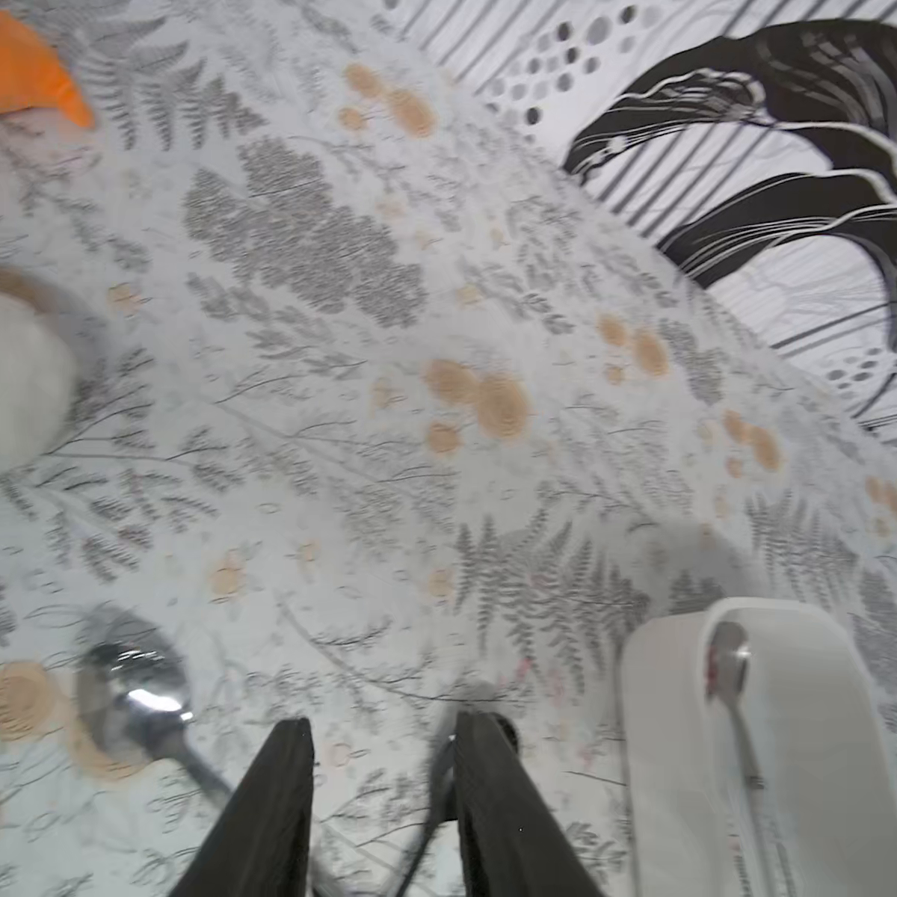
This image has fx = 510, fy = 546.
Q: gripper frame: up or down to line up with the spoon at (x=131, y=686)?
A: down
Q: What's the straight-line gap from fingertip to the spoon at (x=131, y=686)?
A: 0.161 m
